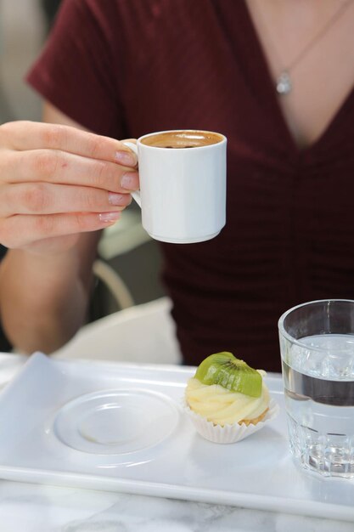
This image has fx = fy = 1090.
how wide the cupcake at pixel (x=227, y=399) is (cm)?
about 5.4 cm
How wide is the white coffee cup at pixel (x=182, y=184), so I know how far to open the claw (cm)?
about 5.8 cm
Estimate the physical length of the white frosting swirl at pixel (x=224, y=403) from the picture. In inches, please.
about 2.0 in
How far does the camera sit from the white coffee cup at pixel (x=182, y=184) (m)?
about 0.661 m
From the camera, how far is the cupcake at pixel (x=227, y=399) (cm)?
about 67.7 cm
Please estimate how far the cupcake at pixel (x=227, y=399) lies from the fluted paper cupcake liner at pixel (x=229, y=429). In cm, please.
about 2.3 cm
